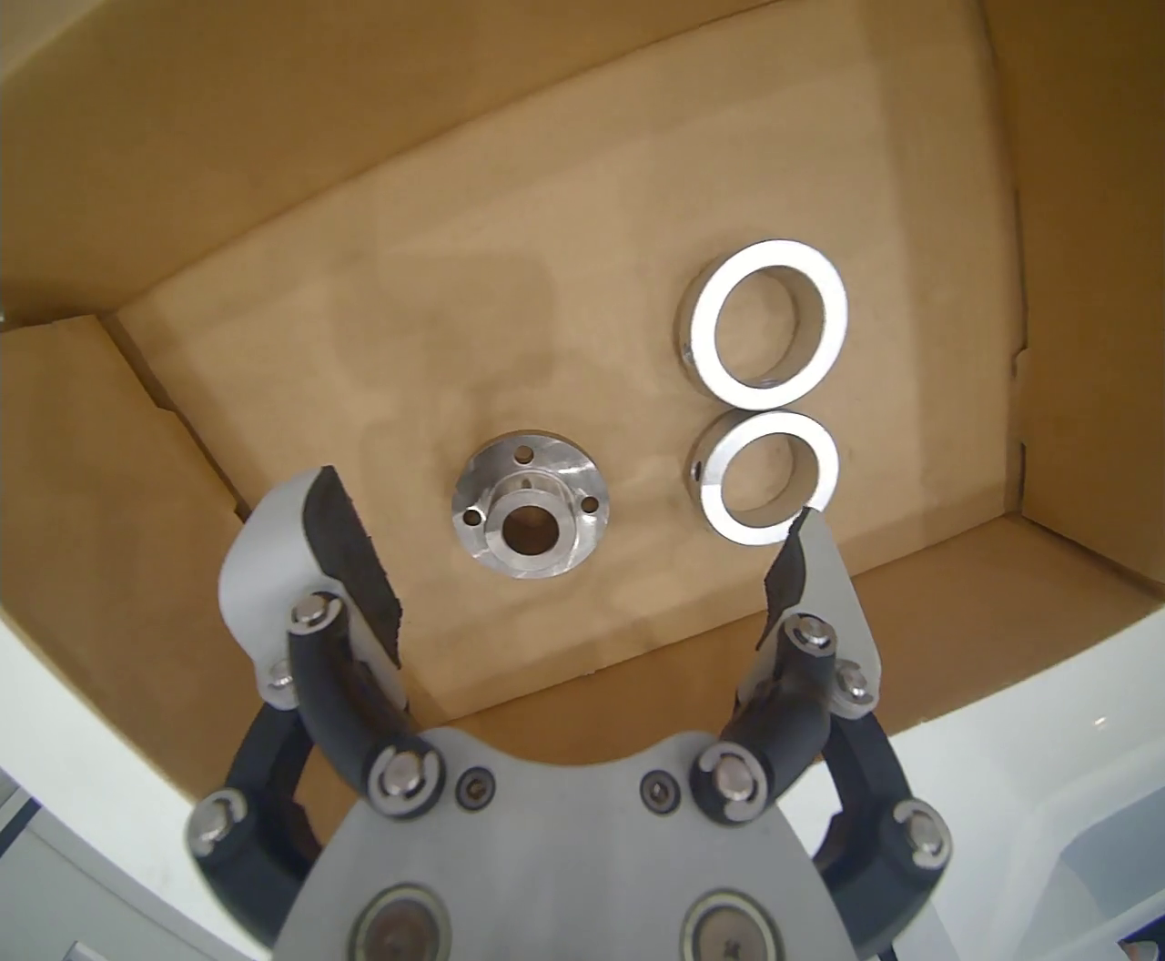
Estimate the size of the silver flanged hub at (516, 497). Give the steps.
Actual span ≈ 5.4 cm
Endpoints: (463, 471), (599, 539)
Span in pixels = √((599 - 463)² + (539 - 471)²) = 152 px
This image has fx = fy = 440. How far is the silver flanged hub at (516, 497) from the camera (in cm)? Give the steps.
Distance = focal length · actual span / span in pixels = 440 · 5.4 / 152 = 15.6 cm
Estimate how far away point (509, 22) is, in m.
0.095
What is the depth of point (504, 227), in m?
0.129
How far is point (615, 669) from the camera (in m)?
0.189
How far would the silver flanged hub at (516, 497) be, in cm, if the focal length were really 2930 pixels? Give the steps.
Distance = focal length · actual span / span in pixels = 2930 · 5.4 / 152 = 104.1 cm
